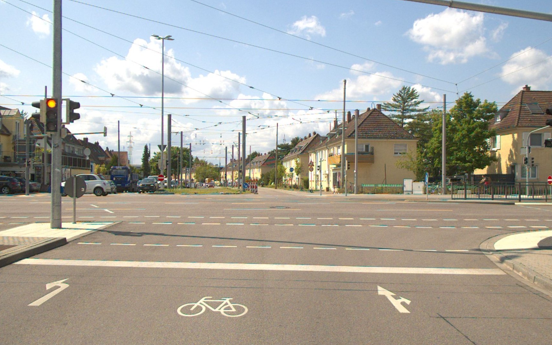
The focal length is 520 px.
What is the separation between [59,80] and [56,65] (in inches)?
13.6

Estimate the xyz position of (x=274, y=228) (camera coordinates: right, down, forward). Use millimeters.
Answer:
(-27, 1462, 14116)

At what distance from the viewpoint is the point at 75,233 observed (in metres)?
12.4

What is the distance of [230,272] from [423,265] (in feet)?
11.3

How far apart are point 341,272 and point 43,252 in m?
5.49

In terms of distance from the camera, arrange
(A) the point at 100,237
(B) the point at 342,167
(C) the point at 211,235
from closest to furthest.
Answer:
(A) the point at 100,237
(C) the point at 211,235
(B) the point at 342,167

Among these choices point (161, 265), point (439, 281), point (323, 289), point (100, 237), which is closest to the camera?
point (323, 289)

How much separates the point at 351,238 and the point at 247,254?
3406mm

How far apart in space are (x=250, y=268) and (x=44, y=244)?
13.8ft

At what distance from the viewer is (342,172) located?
57760 millimetres

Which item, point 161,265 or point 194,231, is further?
point 194,231

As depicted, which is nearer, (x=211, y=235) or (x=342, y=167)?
(x=211, y=235)

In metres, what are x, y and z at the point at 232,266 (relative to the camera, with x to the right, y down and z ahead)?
(-0.72, 1.48, 8.55)

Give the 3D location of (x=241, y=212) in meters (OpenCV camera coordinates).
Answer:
(-1.20, 1.37, 18.36)

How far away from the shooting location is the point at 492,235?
13388 mm

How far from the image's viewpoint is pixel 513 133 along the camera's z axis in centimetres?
4889

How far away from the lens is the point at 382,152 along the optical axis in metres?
63.4

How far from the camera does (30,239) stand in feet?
34.5

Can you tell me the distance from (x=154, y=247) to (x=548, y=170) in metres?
47.5

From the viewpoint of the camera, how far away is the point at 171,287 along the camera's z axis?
23.0 feet

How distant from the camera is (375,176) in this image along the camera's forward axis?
63212 millimetres

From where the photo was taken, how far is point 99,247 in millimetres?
10325

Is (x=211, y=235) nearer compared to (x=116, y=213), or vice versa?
(x=211, y=235)
